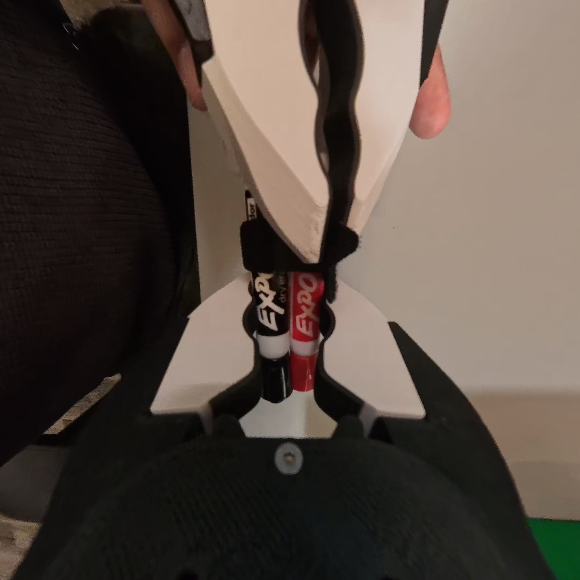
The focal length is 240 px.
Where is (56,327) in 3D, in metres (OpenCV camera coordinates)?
(-0.169, 0.027, 0.176)

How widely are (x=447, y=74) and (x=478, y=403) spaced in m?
0.267

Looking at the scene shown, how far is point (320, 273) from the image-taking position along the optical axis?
0.108 metres

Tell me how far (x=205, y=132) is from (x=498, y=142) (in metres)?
0.223

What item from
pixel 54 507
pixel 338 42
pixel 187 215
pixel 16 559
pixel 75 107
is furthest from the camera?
pixel 16 559

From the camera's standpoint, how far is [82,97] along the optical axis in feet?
0.592

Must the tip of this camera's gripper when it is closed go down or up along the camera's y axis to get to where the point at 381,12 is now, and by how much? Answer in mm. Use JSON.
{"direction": "up", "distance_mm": 66}

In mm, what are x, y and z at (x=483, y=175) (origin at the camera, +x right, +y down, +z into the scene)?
(145, -87, 183)

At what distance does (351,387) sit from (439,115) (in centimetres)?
11.1

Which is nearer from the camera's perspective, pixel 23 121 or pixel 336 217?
pixel 336 217

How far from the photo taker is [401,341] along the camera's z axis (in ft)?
0.282

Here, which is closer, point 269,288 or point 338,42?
point 338,42

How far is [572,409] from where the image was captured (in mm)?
211

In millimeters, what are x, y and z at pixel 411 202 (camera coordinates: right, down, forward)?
(96, -69, 193)

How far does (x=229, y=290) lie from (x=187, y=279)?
0.215m

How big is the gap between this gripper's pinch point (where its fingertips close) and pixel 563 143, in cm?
21.9

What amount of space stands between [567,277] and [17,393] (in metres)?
0.410

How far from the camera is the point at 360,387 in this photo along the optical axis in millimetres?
70

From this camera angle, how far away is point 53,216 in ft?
0.543

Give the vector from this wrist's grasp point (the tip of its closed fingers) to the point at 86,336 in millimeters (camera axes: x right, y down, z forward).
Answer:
(-167, 45, 54)

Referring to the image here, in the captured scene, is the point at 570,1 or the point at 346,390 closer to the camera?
the point at 346,390

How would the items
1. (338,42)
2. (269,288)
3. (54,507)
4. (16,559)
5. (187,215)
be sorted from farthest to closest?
1. (16,559)
2. (187,215)
3. (269,288)
4. (338,42)
5. (54,507)

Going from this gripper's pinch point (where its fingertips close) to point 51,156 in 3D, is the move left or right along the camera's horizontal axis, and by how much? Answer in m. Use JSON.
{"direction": "left", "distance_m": 0.161}

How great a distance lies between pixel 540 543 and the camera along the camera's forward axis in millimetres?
216

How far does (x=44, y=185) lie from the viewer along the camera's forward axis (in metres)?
0.162

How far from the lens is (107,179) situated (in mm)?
193
